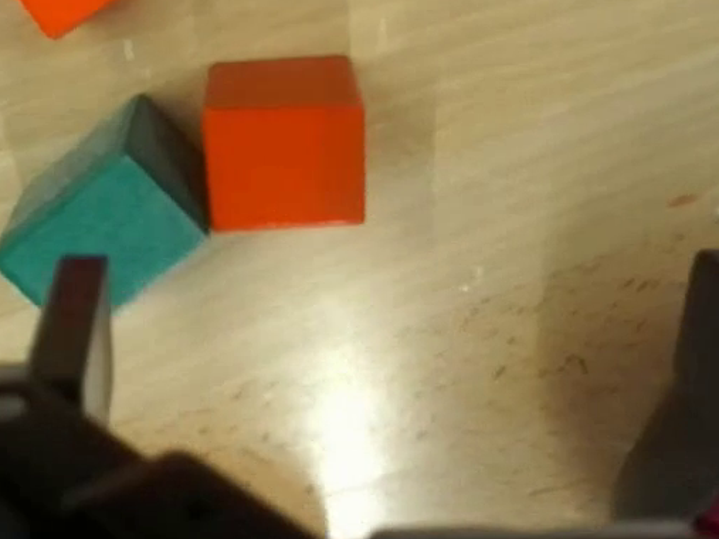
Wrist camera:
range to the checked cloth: not in frame
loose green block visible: yes
